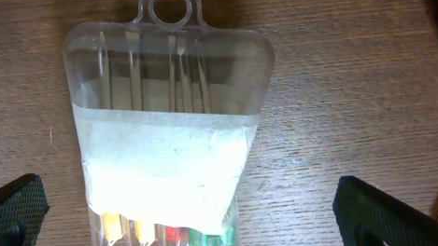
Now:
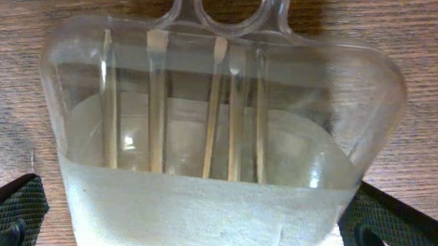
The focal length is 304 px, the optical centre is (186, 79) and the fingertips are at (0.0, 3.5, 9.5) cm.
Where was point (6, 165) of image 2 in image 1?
[32, 138]
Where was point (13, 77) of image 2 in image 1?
[39, 71]
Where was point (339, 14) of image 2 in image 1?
[252, 17]
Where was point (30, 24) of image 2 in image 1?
[51, 34]
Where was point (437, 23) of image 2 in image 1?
[317, 20]
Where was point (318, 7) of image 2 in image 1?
[237, 14]
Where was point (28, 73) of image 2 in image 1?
[49, 67]
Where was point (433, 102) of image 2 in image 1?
[329, 75]
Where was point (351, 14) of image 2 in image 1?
[260, 17]
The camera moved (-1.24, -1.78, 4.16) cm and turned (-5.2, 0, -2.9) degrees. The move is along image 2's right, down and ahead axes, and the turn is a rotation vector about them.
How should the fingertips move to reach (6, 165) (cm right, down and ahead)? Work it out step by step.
Same point in image 1: (32, 138)
Lens distortion: small
Without the rotation = (32, 138) rotated by (5.2, 0, 2.9) degrees = (32, 102)
Shift in y = 102 − 165 = -63 px
Pixels from centre = 102 − 79 = 23 px
Depth = (focal length × move down − pixels from centre × move ahead) ÷ shift = (304 × (-1.78) − 23 × 4.16) ÷ (-63) = (-541.12 − 95.68) ÷ (-63) = -636.8 ÷ (-63) = 10.1 cm
Right of the camera = (x − centre x) × depth ÷ focal length = (6 − 186) × 10.1 ÷ 304 = -6.0 cm
Down from the camera = (y − centre y) × depth ÷ focal length = (165 − 79) × 10.1 ÷ 304 = 2.9 cm
Offset = (right, down, depth) − fingertips = (-6.0, 2.9, 10.1) − (0.0, 3.5, 9.5) = (-6.0, -0.6, 0.6) cm
Would closing now pinch that exact spot? no
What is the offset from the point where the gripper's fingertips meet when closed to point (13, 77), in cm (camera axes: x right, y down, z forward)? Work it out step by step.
Same point in image 1: (39, 71)
Lens distortion: small
Without the rotation = (39, 71) rotated by (5.2, 0, 2.9) degrees = (39, 36)
Shift in y = 36 − 77 = -41 px
Pixels from centre = 36 − 79 = -43 px
Depth = (focal length × move down − pixels from centre × move ahead) ÷ shift = (304 × (-1.78) − (-43) × 4.16) ÷ (-41) = (-541.12 − (-178.88)) ÷ (-41) = -362.24 ÷ (-41) = 8.8 cm
Right of the camera = (x − centre x) × depth ÷ focal length = (13 − 186) × 8.8 ÷ 304 = -5.0 cm
Down from the camera = (y − centre y) × depth ÷ focal length = (77 − 79) × 8.8 ÷ 304 = -0.1 cm
Offset = (right, down, depth) − fingertips = (-5.0, -0.1, 8.8) − (0.0, 3.5, 9.5) = (-5.0, -3.6, -0.7) cm
Would closing now pinch that exact spot? no
